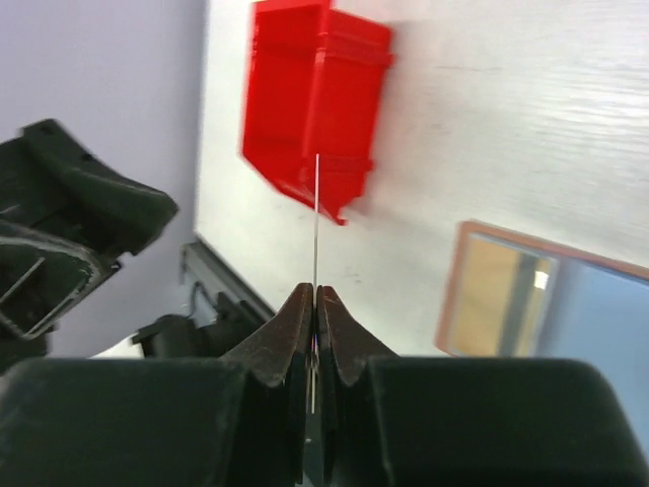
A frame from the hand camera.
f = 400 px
As seen in the photo, which lies farther from the camera: the surface at [239, 132] or the surface at [510, 472]? -> the surface at [239, 132]
From this vantage point, how far off is the surface at [170, 193]? -> around 76.8 cm
Depth to the surface at [611, 78], please. -> around 21.4 cm
Between the surface at [611, 78] and the surface at [26, 131], what's the distance? -> around 33.7 cm
In this picture, how far from the camera is the surface at [318, 178]? -> around 32.7 cm
Would you say the surface at [140, 283] or the surface at [26, 131] is farther from the camera? -> the surface at [140, 283]
Distance, the surface at [140, 283] to the surface at [318, 178]? -> around 60.8 cm
